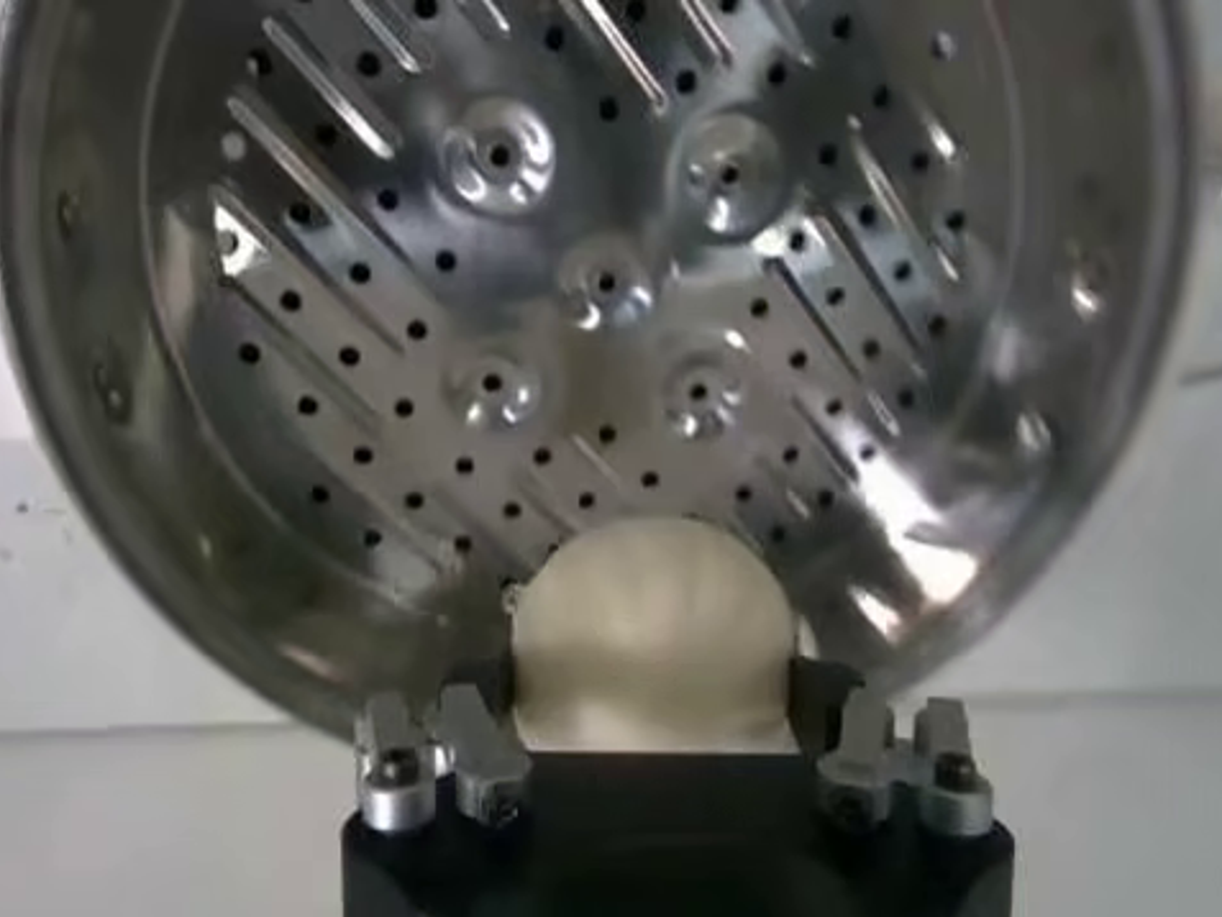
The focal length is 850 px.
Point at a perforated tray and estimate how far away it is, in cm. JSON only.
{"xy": [626, 334], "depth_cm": 28.6}
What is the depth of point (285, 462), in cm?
29.1
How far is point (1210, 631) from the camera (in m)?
0.590
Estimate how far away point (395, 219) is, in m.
0.262
